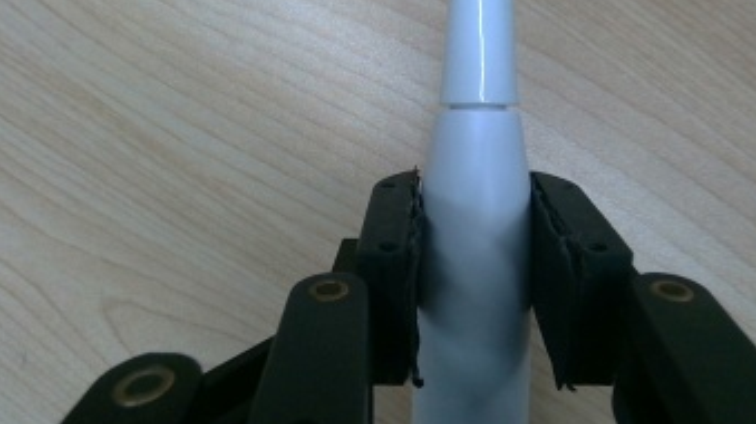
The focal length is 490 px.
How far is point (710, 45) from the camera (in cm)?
13.0
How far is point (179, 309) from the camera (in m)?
0.129
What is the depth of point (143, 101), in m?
0.131
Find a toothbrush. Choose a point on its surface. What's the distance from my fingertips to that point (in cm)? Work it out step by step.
Where the fingertips would meet: at (470, 208), depth ≈ 11.2 cm
Toothbrush: at (469, 402), depth ≈ 9.0 cm
Ahead = object depth − fingertip depth = 9.0 − 11.2 = -2.2 cm
Right of the fingertips ≈ -0.2 cm
Down from the fingertips ≈ 3.5 cm
Straight-line distance = √(ahead² + right² + down²) = √((-2.2)² + (-0.2)² + 3.5²) = 4.1 cm
